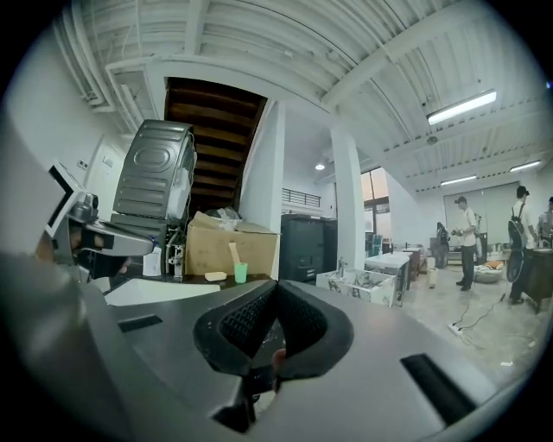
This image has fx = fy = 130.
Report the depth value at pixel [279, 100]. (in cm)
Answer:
125.8
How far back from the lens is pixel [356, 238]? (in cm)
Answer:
123.2
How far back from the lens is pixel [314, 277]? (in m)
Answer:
1.316
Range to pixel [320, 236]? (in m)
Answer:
1.443
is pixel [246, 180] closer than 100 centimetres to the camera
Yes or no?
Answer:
no
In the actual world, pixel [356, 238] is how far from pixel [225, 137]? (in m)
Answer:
2.131
